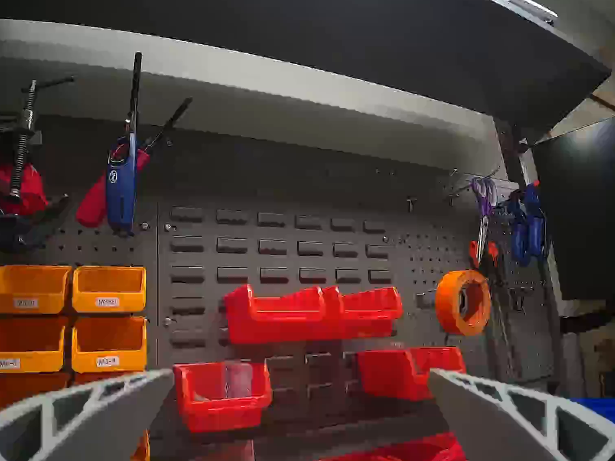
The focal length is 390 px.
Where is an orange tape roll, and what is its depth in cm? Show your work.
Pixel: (460, 319)
Endpoints: (462, 270), (462, 335)
Size in pixels = 335 - 270 = 65 px
Real size ≈ 11.3 cm
Distance = focal length × real size / size in pixels = 390 × 11.3 / 65 = 67.8 cm
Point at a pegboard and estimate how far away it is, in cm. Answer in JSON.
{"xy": [283, 218], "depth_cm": 71.6}
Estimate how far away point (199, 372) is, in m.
0.565
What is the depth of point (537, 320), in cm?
92.6
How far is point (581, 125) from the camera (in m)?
1.295
